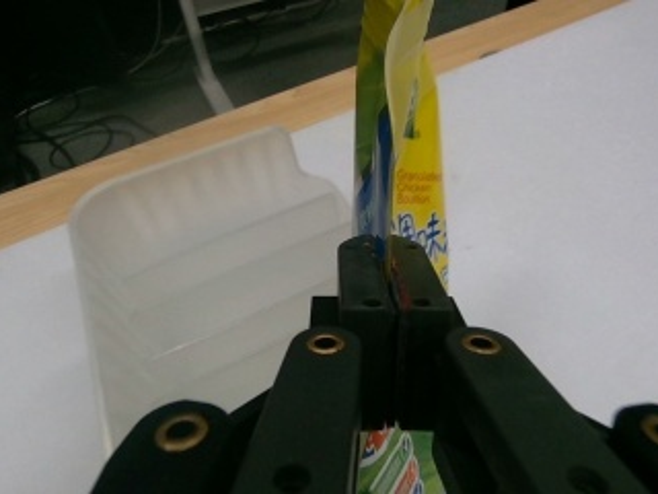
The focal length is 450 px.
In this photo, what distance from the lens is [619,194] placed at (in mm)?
327

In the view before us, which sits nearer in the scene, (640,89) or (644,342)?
(644,342)

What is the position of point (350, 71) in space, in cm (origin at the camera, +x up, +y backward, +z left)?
(19.0, -48.1, -2.4)

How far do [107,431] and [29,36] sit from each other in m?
1.61

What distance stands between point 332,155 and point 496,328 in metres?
0.19

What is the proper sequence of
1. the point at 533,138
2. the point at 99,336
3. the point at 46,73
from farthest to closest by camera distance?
the point at 46,73
the point at 533,138
the point at 99,336

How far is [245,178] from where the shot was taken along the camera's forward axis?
26.1cm

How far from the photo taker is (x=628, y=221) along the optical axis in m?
0.31

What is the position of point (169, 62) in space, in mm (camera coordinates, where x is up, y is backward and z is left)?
(695, -1675, 601)

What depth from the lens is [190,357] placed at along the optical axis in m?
0.21

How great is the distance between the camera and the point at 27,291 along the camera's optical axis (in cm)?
30.8

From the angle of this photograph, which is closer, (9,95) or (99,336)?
(99,336)

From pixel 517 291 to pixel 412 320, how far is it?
229 mm

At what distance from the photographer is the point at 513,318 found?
27.1cm

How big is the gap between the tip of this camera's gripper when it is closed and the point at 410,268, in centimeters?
1.8

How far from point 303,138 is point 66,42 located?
1340 millimetres

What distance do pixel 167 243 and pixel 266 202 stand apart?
64 mm

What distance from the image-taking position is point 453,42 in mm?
503

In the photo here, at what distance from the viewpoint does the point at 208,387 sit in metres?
0.21

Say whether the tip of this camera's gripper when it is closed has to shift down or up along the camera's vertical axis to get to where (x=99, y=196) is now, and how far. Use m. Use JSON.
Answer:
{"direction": "up", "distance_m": 0.033}

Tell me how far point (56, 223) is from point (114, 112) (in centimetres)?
131.0

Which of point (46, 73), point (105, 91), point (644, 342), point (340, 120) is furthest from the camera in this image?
point (105, 91)

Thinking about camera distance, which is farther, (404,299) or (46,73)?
(46,73)

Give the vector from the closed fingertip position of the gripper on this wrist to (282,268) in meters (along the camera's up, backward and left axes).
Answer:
(-0.005, -0.124, 0.036)

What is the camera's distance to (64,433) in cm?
24.7

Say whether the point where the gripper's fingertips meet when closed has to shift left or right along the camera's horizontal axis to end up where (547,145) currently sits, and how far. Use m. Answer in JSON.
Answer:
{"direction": "right", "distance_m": 0.169}

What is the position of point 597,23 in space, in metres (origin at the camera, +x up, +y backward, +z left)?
(0.242, -0.478, -0.292)
